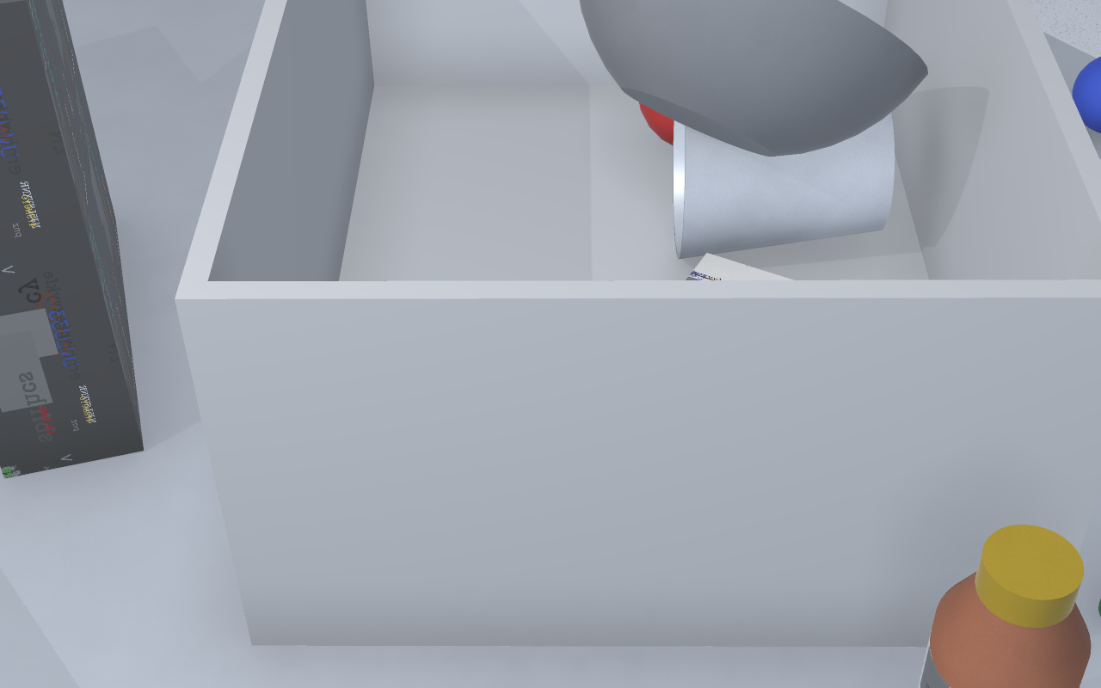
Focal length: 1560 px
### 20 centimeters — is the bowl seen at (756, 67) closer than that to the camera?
no

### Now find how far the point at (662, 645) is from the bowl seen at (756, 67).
22.0 centimeters

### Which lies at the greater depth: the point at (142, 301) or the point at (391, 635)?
the point at (142, 301)

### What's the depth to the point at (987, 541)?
47.7 centimeters

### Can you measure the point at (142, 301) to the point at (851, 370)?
38.5 centimeters

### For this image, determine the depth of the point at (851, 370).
49.2 centimeters

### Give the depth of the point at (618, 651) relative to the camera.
58.4 centimeters

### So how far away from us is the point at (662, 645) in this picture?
58.5 centimeters

